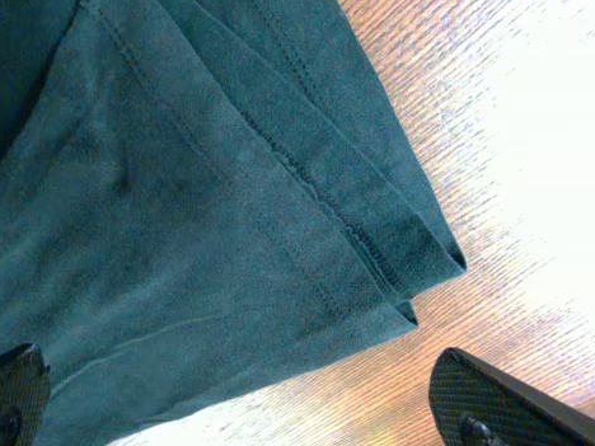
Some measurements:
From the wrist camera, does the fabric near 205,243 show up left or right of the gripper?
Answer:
left
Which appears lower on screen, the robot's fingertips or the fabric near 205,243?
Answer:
the robot's fingertips
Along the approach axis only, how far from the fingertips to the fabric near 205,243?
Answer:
approx. 97 millimetres
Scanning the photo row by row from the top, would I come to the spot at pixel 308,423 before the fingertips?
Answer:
no
